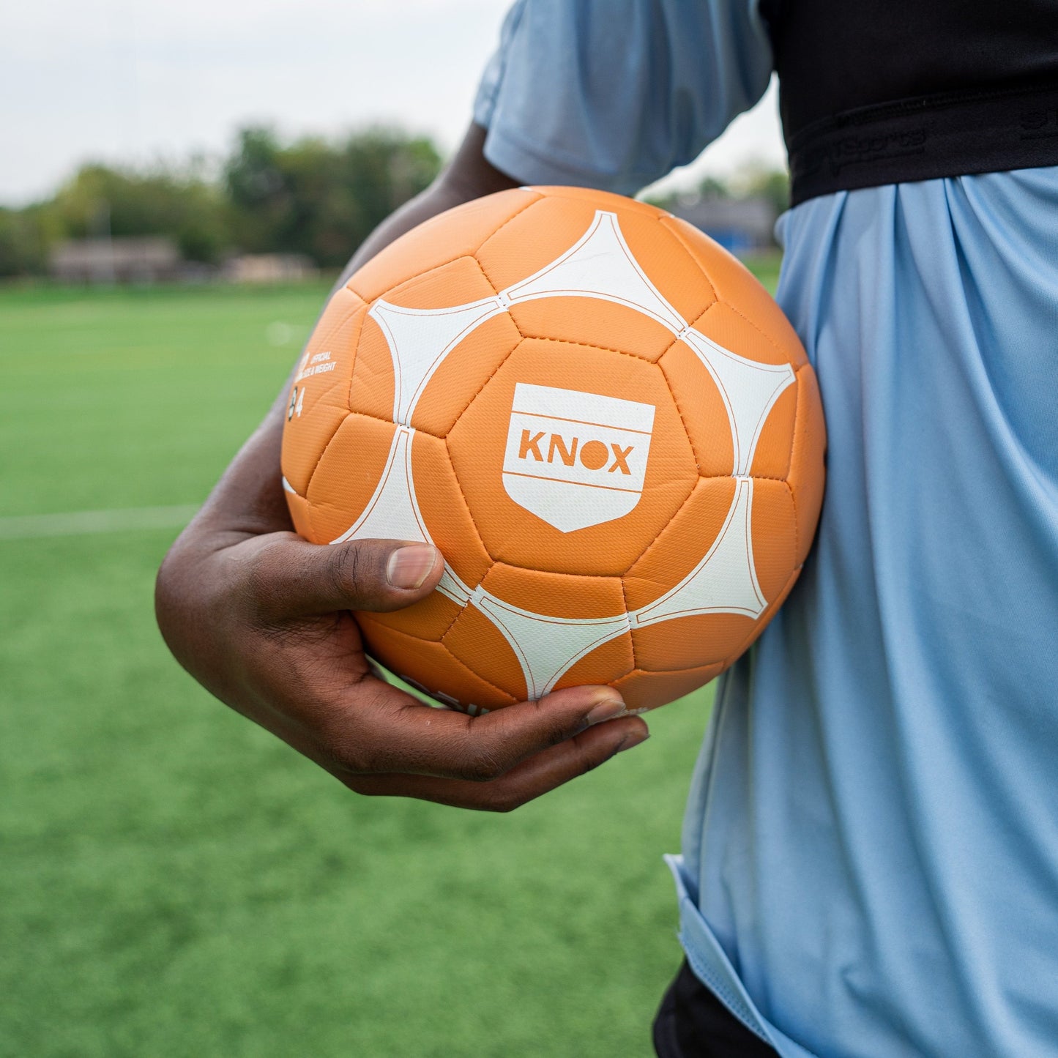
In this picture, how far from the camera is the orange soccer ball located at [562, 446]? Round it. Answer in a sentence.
The range from the camera to the orange soccer ball located at [562, 446] is 58 centimetres.
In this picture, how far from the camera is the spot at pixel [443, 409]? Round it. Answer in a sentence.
The range from the camera to the spot at pixel [443, 409] is 59 centimetres.
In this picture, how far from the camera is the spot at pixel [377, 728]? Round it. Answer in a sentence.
The range from the camera to the spot at pixel [377, 728] is 60 centimetres.
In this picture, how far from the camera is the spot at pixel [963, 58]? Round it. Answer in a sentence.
The range from the camera to the spot at pixel [963, 58] is 57 centimetres.
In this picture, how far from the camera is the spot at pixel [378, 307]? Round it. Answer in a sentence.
The range from the camera to the spot at pixel [378, 307] is 63 centimetres.
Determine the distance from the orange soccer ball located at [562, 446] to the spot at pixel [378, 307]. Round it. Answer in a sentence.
The spot at pixel [378, 307] lies at a distance from the orange soccer ball located at [562, 446] of about 10 centimetres.
